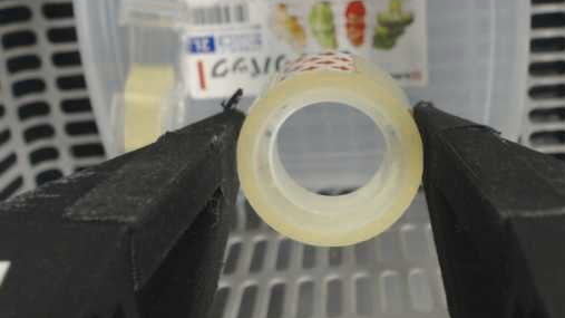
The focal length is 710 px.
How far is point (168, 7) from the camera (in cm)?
30.4
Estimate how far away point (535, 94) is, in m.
0.37
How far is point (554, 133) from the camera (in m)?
0.38
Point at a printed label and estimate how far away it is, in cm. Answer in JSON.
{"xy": [246, 30], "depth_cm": 33.8}
